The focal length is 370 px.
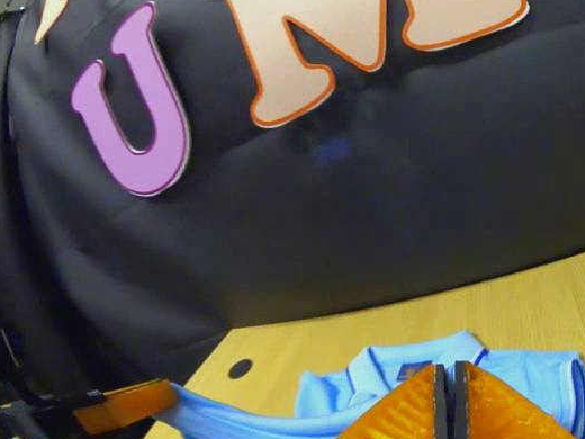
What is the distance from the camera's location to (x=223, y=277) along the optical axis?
1.998 feet

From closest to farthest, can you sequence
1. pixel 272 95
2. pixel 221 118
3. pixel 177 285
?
pixel 272 95 → pixel 221 118 → pixel 177 285

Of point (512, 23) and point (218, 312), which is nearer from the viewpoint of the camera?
point (512, 23)

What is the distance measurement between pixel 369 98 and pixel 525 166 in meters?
0.197

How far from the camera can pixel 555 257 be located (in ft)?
1.196

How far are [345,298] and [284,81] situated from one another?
0.359 metres

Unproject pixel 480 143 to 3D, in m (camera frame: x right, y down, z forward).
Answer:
(0.199, -0.096, 0.341)

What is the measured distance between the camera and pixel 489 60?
297 millimetres

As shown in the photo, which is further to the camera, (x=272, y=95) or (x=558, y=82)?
(x=272, y=95)

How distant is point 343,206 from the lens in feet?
1.484

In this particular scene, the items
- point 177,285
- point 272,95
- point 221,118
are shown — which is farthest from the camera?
point 177,285

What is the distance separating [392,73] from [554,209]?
264 mm

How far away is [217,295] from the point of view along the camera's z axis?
2.082 ft

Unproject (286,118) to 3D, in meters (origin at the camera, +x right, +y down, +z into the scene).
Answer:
(-0.014, -0.133, 0.420)

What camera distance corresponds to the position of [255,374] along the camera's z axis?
0.527 metres

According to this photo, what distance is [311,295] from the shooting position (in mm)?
565

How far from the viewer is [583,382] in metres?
0.194

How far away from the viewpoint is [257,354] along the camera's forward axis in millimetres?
580

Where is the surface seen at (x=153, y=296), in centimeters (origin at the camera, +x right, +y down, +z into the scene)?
(-29.1, 16.3, 66.4)

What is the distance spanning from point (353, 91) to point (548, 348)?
0.373 meters

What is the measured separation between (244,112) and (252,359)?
43.0cm

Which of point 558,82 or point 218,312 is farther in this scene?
point 218,312

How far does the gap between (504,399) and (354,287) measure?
429 mm
